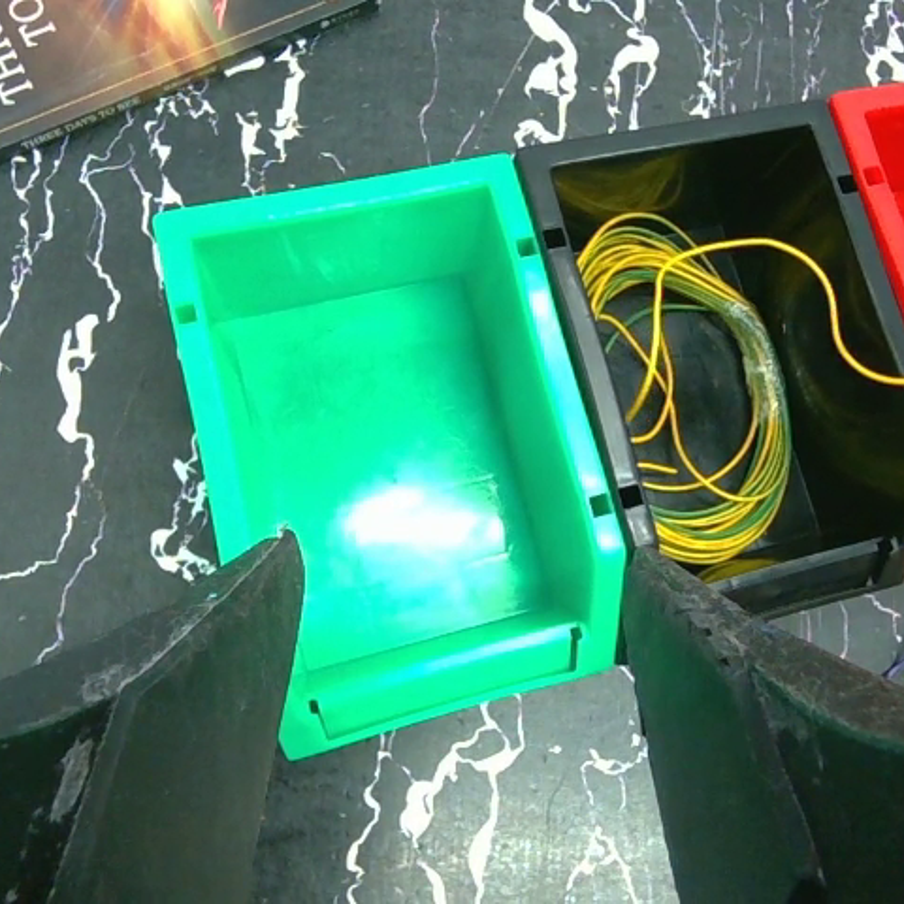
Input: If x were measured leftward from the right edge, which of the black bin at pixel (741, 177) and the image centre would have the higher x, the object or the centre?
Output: The centre
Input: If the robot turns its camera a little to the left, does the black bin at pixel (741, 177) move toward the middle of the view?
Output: No
